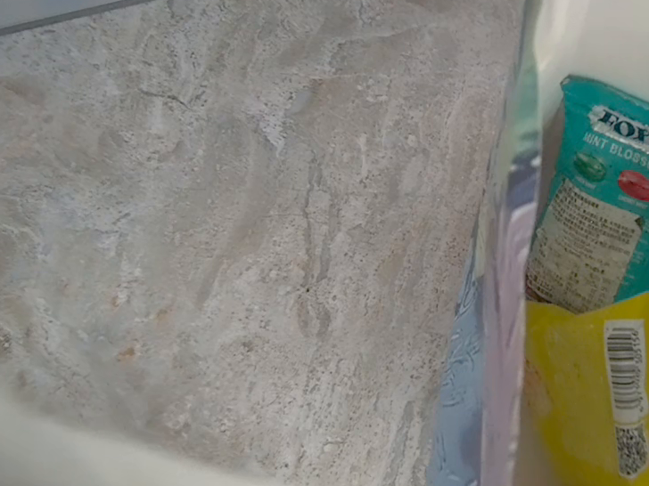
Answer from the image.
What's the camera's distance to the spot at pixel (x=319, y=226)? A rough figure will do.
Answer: About 361mm from the camera.
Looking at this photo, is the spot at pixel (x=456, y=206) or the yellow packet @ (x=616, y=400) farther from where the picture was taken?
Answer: The spot at pixel (x=456, y=206), by depth.
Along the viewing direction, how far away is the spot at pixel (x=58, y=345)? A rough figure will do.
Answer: Looks like 386mm.
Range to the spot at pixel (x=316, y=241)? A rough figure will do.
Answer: Maybe 360mm.
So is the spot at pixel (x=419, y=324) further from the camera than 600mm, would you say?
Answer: No
